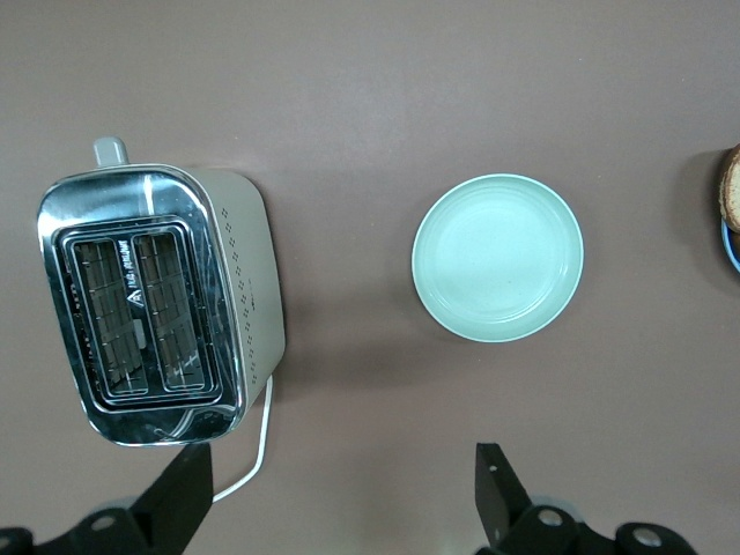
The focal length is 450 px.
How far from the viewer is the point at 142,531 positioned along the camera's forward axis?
10.7cm

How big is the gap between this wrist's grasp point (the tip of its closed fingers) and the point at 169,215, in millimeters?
273

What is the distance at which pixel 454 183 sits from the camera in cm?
52.4

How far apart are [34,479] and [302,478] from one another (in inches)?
14.86

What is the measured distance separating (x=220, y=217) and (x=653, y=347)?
533 millimetres

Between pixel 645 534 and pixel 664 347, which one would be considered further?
pixel 664 347

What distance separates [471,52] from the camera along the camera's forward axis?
1.621ft

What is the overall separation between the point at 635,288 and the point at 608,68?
0.257 meters

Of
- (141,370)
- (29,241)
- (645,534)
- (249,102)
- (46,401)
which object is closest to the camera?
(645,534)

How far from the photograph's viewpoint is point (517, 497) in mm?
115

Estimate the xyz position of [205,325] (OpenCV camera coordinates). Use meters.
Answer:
(-0.141, 0.036, 0.375)

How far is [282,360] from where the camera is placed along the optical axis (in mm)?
574

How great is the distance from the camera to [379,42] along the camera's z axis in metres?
0.494

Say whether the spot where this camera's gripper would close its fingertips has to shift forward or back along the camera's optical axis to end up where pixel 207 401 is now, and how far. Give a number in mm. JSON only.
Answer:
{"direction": "forward", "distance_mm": 224}

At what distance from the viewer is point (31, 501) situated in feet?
2.063

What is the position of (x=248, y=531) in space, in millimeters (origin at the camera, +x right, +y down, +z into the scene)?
(-178, 353, 630)

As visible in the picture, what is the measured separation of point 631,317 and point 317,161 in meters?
0.429

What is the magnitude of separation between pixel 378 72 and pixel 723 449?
0.649 meters

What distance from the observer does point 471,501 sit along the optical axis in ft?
2.003

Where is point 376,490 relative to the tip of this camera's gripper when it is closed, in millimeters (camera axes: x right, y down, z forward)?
(14, 223, 446)

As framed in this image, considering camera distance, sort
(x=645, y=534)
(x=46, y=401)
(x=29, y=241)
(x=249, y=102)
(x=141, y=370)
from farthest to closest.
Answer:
(x=46, y=401) → (x=29, y=241) → (x=249, y=102) → (x=141, y=370) → (x=645, y=534)

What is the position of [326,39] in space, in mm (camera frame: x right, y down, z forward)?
(-52, -270, 495)

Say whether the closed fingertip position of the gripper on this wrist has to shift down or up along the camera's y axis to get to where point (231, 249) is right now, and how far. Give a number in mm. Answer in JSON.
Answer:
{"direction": "up", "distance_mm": 91}

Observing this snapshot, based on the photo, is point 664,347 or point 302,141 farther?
point 664,347

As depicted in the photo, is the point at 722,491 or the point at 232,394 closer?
the point at 232,394

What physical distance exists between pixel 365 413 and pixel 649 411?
36.8 centimetres

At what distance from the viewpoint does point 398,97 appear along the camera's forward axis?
506mm
